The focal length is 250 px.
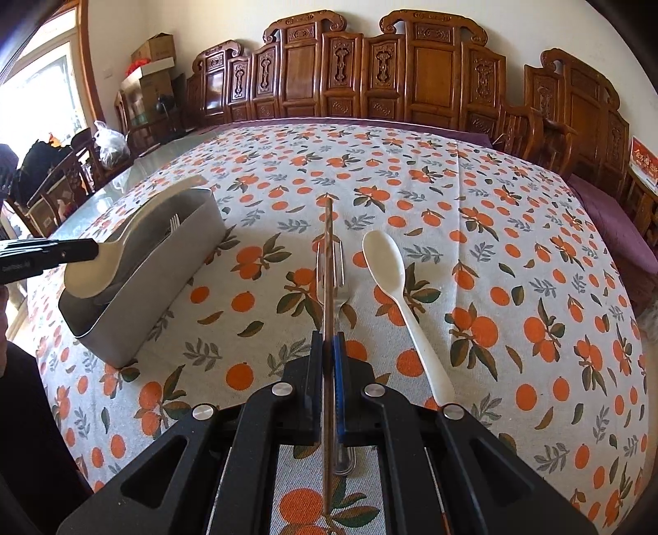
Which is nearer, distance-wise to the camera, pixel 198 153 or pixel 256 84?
pixel 198 153

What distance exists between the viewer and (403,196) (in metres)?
0.30

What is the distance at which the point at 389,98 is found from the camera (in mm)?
973

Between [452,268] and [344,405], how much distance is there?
18.6 cm

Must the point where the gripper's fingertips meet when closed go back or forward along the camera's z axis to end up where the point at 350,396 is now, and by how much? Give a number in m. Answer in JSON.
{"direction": "back", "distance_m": 0.051}

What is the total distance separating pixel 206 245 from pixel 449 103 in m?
1.20

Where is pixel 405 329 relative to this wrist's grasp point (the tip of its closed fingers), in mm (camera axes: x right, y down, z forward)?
(57, 1, 50)

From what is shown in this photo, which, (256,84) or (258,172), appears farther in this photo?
(256,84)

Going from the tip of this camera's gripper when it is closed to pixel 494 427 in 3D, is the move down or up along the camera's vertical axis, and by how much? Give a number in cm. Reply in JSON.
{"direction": "down", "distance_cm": 6.2}

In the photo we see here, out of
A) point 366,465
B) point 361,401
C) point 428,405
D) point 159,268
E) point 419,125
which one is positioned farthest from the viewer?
point 419,125

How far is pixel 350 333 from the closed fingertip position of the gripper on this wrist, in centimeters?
5.4

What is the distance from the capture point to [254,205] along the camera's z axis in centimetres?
31.5

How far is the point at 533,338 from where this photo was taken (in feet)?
0.51

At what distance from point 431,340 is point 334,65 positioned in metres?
1.40

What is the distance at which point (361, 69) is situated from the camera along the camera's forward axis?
93.5 centimetres

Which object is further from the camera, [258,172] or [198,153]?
[198,153]

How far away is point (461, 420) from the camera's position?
0.198ft

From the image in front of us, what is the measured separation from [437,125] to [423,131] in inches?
6.67

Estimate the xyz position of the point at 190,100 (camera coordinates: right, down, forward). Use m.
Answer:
(-1.080, -1.399, 1.413)

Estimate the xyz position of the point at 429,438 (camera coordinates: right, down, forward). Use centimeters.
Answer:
(3.2, 5.0, 6.3)

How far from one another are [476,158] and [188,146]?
2.685 ft

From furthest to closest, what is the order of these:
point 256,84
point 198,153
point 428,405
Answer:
point 256,84 > point 198,153 > point 428,405

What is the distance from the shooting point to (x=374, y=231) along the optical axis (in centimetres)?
22.2

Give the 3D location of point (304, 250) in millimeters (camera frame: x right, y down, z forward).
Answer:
(-22, -27, 246)

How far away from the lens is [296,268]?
230 millimetres

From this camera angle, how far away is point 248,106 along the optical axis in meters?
1.29

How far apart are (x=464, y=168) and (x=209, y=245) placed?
41.7 centimetres
